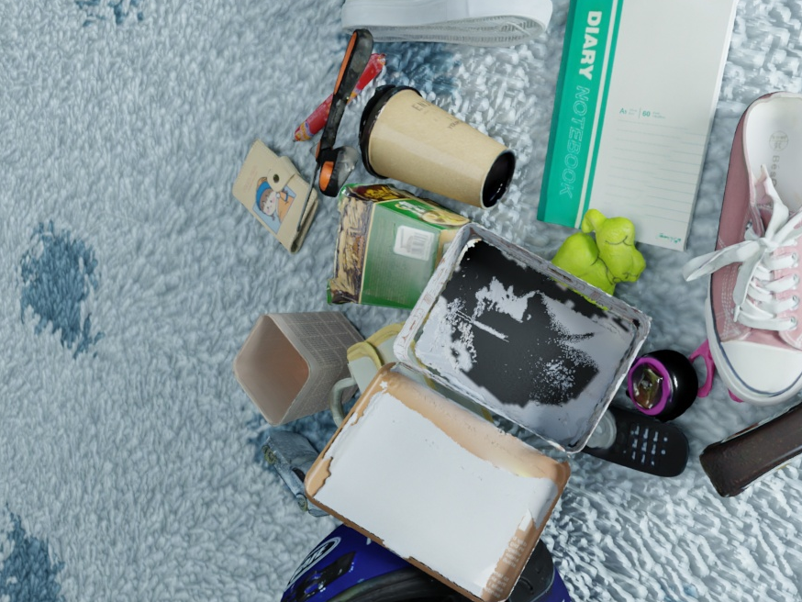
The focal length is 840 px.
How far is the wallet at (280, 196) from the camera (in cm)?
95.5
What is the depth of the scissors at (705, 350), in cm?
69.8
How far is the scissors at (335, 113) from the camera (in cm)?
82.3
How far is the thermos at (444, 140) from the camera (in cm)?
79.3
